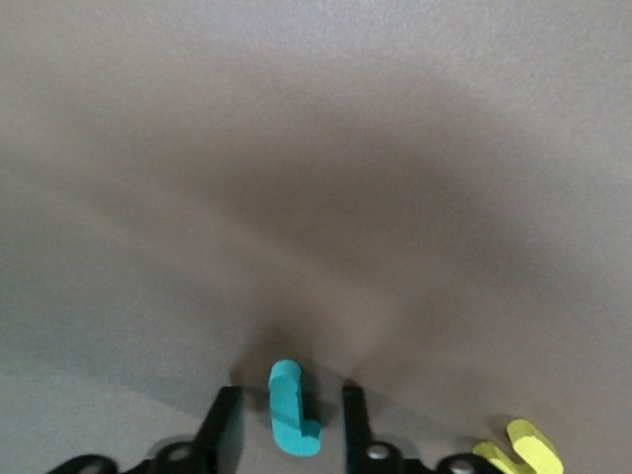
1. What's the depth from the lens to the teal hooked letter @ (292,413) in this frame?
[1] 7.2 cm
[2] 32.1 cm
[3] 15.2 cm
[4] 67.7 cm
[3] 15.2 cm
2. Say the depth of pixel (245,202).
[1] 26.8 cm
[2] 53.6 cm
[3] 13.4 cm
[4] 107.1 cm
[3] 13.4 cm
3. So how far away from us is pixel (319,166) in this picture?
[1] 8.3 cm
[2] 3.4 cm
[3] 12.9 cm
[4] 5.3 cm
[3] 12.9 cm
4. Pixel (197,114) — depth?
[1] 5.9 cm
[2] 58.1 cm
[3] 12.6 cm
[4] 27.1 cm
[3] 12.6 cm
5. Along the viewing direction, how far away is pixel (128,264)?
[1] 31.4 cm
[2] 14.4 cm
[2] 14.4 cm
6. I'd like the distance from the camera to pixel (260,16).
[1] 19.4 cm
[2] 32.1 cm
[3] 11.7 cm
[3] 11.7 cm
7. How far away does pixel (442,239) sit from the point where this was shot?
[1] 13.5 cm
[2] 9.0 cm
[1] 13.5 cm
